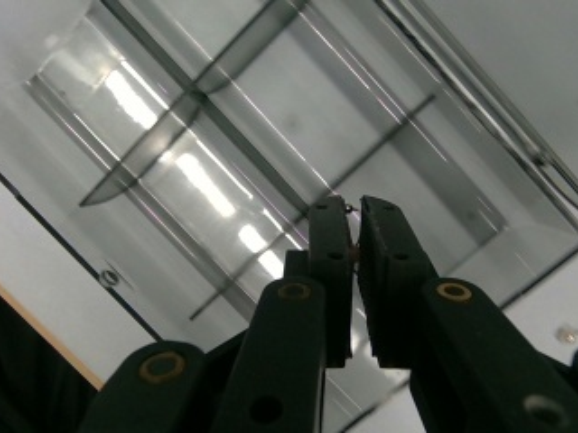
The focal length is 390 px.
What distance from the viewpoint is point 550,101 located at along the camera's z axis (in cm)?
14.1

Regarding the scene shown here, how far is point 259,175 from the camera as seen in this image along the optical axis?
16.2 centimetres

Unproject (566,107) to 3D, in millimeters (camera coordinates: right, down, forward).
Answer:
(105, -41, 140)

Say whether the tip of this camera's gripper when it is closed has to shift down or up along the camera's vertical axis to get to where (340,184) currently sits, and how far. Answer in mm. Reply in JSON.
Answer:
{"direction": "up", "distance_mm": 19}

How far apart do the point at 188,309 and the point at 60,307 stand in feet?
0.20

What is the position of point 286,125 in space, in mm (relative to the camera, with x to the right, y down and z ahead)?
(-1, -36, 156)

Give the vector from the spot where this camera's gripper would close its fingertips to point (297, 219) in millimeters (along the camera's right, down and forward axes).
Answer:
(-14, -5, 51)

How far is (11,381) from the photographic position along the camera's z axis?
0.25 m

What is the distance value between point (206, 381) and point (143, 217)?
126mm

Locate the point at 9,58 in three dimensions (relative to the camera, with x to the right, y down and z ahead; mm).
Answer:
(-113, -65, 168)

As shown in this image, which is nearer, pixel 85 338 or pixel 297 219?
pixel 297 219

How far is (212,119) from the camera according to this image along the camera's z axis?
16.0cm

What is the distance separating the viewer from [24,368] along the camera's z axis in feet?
0.83

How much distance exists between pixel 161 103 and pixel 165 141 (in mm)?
15

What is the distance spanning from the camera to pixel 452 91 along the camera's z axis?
0.14 metres

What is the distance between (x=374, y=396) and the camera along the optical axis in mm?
171

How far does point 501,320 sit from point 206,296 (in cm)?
13.5

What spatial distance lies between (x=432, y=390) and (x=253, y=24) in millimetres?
140

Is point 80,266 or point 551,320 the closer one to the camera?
point 551,320

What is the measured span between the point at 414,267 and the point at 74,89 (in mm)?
158

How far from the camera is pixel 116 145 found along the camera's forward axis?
168 mm

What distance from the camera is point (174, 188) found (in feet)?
0.55

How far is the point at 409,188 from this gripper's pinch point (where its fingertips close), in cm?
5.5

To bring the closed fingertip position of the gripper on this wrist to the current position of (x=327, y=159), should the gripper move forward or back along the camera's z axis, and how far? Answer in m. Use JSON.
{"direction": "forward", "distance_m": 0.045}

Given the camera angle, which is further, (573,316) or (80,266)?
(80,266)
